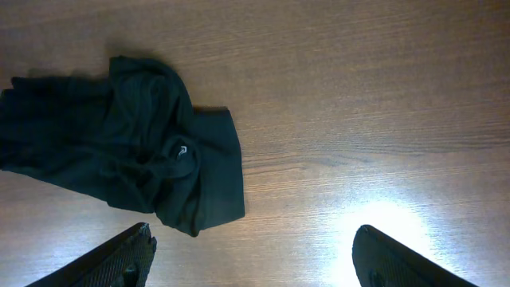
fingertip distance (the black fabric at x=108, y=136):
34.8 cm
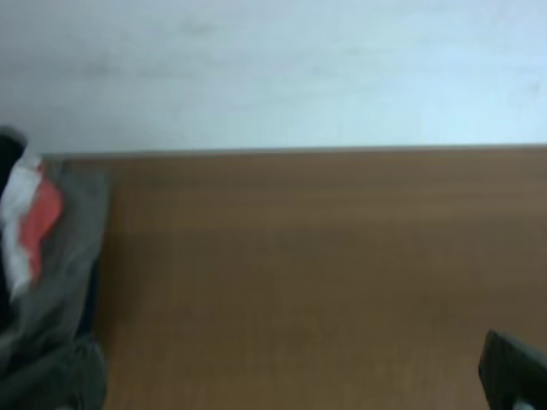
fingertip distance (the grey fabric garment at x=49, y=308):
27.7 cm
